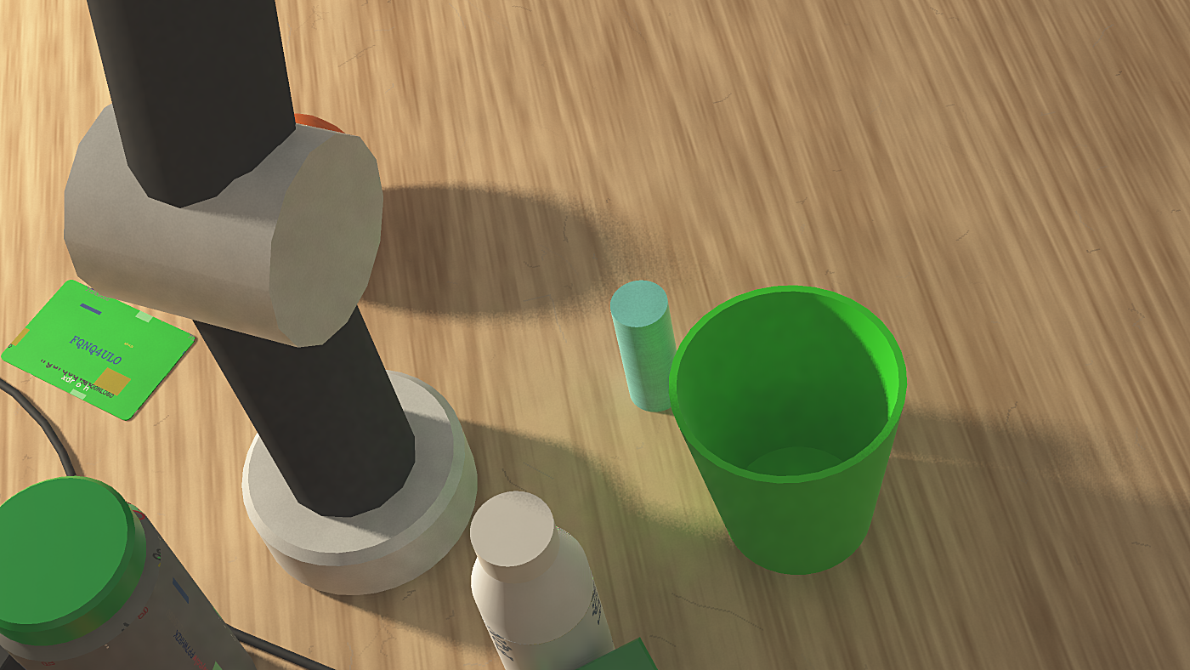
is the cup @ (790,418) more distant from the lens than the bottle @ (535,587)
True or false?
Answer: True
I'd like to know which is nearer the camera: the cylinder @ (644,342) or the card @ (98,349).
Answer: cylinder
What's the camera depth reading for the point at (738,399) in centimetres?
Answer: 68.6
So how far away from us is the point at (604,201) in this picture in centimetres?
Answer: 81.9
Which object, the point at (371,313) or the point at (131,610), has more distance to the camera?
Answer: point at (371,313)
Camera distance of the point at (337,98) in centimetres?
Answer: 88.7
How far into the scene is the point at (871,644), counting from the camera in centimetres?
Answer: 66.5
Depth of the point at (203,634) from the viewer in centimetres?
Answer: 62.6
